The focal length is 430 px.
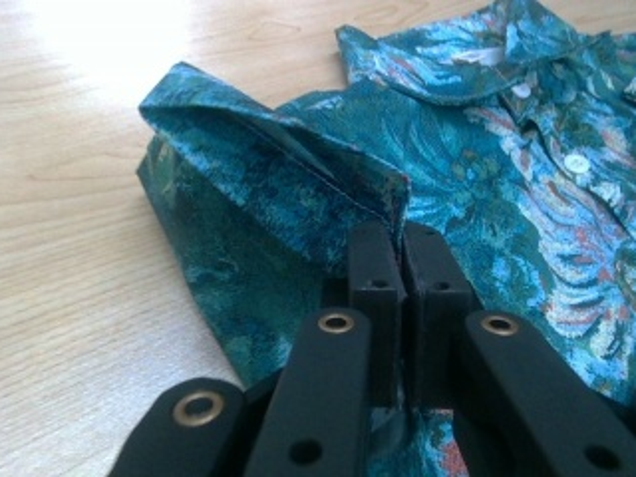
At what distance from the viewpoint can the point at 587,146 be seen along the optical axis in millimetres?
211

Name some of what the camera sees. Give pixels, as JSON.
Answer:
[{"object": "fabric", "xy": [328, 189]}]

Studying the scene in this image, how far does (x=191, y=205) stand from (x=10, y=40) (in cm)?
14.8

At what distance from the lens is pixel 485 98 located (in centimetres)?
20.8

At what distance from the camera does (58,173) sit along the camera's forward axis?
0.170 m

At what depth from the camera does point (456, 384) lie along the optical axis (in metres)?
0.077

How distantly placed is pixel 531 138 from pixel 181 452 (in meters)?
0.215

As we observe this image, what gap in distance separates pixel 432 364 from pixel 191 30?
217 millimetres

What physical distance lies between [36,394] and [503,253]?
166 millimetres

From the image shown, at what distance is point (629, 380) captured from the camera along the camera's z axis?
0.148 meters

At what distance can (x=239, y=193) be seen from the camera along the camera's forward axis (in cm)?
11.2

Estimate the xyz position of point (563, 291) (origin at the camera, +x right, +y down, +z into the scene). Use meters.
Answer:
(0.098, 0.021, 0.164)

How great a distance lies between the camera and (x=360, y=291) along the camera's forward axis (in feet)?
0.261

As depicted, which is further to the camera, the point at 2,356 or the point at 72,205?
the point at 72,205

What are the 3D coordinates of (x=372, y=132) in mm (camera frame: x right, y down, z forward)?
(24, -46, 186)

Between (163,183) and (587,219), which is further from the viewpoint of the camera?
(587,219)

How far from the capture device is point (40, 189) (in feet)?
0.542

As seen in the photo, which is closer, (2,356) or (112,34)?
(2,356)
